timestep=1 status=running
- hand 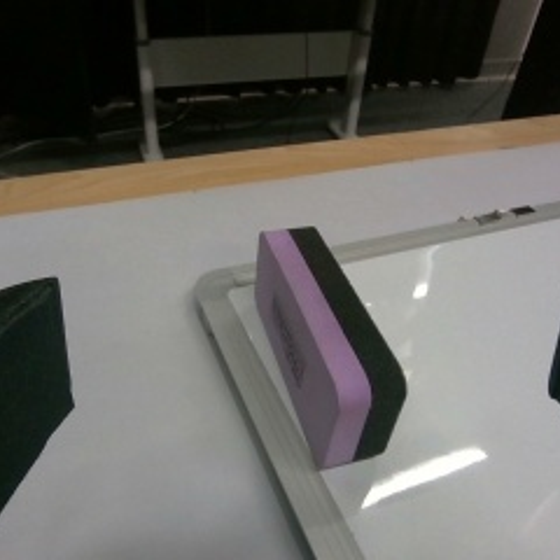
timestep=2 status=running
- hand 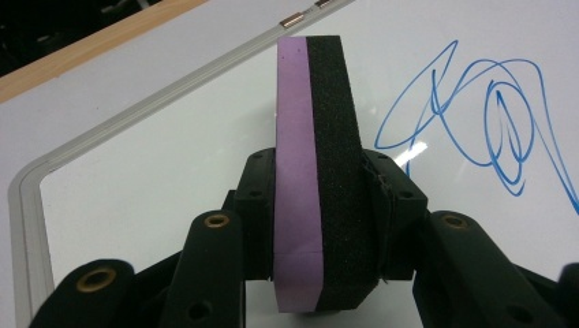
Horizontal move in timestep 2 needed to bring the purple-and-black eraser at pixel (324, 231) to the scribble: right.
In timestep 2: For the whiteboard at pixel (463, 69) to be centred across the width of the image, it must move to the left.
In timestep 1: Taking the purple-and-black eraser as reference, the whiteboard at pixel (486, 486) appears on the right side in the photo.
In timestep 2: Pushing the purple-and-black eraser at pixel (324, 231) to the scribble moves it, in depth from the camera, farther
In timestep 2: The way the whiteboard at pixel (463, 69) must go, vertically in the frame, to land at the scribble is down.
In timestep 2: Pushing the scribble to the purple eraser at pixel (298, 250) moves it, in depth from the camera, closer
